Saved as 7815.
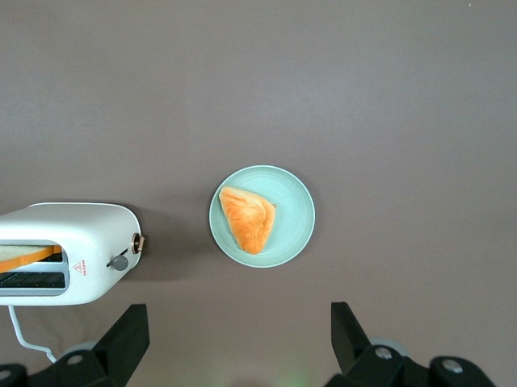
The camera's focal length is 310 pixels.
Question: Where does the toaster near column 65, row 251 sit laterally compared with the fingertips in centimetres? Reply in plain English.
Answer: 28.4 centimeters left to line up with the toaster near column 65, row 251.

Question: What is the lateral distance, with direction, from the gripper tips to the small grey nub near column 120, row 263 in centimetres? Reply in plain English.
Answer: Probably 21.0 centimeters left.

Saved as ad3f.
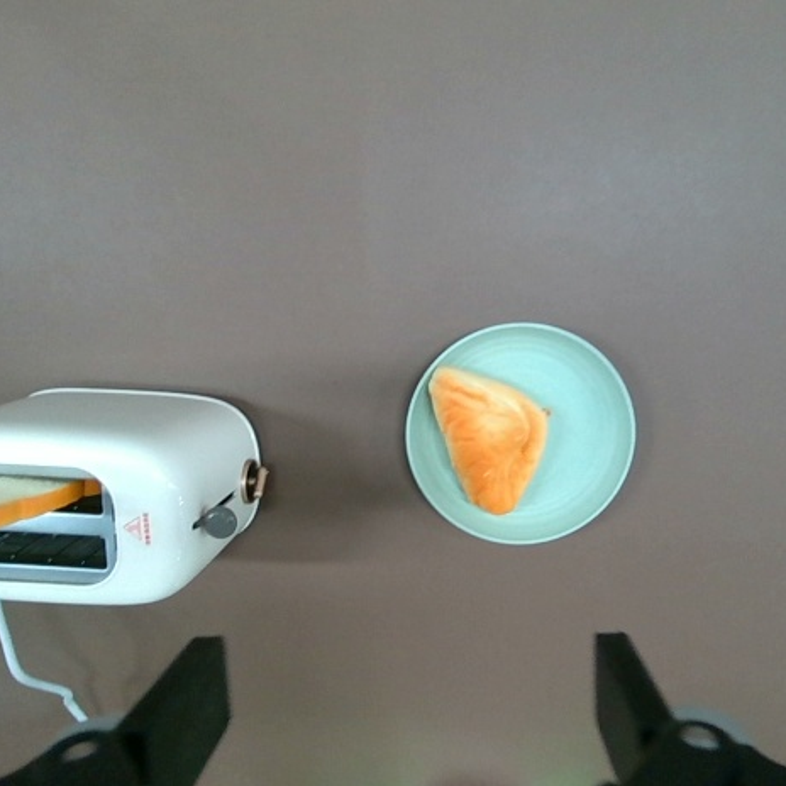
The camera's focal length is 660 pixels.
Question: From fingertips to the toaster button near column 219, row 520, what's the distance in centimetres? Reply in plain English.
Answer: That's about 36.2 centimeters.

